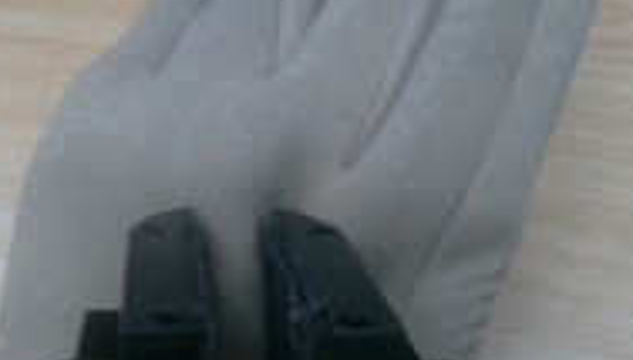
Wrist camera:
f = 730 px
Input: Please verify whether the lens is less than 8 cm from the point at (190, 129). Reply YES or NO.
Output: NO
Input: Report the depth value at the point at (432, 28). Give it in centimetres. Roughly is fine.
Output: It's roughly 10 cm from the lens.
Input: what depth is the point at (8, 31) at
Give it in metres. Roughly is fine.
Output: 0.19 m or so.
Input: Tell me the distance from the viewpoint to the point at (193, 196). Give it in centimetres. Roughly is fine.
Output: The depth is 10 cm.
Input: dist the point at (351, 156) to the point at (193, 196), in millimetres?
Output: Straight line: 22 mm.
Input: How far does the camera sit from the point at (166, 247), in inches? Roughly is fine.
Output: 3 in or so.
